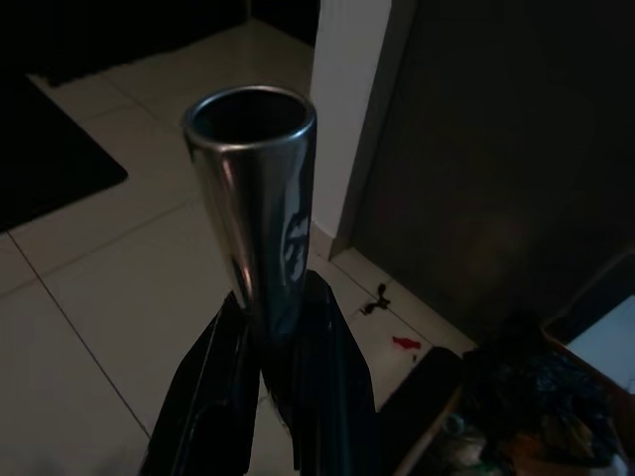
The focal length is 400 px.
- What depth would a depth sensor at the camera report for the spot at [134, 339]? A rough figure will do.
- 0.82 m
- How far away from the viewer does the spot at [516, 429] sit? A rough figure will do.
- 0.56 m
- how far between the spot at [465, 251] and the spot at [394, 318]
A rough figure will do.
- 0.24 m
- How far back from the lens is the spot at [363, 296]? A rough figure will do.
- 0.96 m
